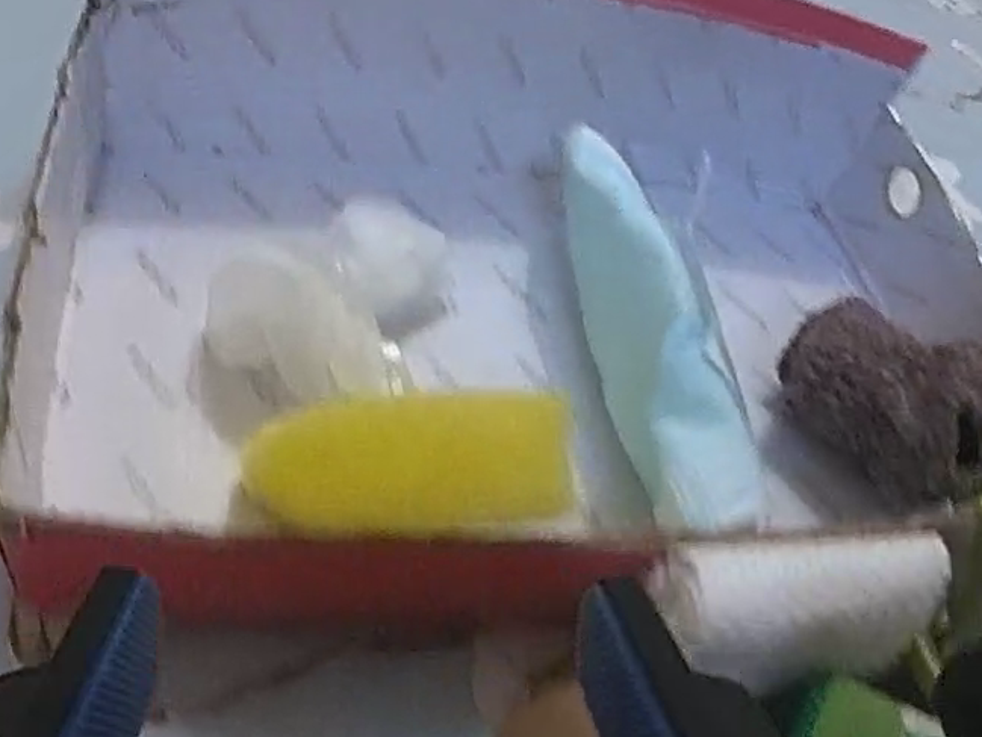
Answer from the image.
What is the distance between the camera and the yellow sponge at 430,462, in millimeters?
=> 158 mm.
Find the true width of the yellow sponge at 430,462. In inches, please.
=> About 1.0 in, judging by the image.
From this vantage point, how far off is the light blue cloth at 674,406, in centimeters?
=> About 19.9 cm.
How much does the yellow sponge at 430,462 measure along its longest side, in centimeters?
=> Estimated 5.8 cm.
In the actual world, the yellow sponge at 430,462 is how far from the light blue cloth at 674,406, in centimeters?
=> The distance is about 7.1 cm.
